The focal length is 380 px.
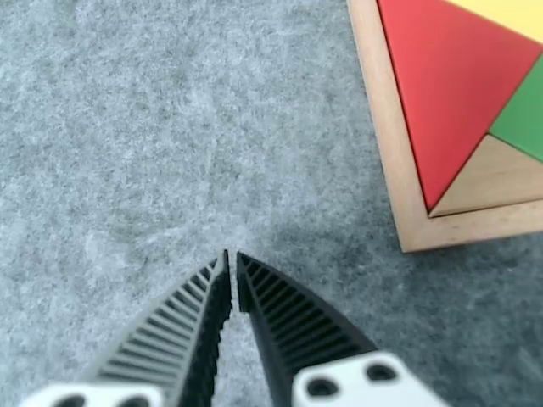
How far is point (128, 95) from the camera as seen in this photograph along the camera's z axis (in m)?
0.173

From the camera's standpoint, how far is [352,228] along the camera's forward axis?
13.8cm

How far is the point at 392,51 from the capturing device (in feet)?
0.454

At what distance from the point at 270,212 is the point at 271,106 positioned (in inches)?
1.71

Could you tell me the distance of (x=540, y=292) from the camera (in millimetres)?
120

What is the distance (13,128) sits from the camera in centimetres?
18.8

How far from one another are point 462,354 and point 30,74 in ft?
0.735

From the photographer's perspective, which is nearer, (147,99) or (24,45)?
(147,99)

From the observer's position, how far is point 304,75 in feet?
0.503

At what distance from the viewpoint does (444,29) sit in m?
0.134

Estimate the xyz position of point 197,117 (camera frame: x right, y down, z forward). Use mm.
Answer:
(-31, -38, 162)

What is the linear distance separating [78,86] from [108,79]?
0.053 feet

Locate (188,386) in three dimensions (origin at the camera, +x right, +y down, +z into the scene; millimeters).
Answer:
(-17, 37, 79)

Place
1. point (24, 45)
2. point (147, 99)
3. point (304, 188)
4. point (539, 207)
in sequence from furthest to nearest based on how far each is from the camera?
1. point (24, 45)
2. point (147, 99)
3. point (304, 188)
4. point (539, 207)

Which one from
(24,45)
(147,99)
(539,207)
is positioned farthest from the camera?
(24,45)

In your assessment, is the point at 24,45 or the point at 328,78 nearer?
the point at 328,78

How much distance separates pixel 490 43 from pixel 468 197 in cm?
5.3

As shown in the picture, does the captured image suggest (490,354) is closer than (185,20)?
Yes

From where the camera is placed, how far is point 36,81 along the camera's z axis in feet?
0.620

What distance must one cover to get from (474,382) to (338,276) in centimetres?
5.3

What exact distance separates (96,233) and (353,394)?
13.4 centimetres

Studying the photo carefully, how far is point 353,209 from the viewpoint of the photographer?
0.457 ft

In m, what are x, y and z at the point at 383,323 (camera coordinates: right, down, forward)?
(0.038, 0.040, 0.130)
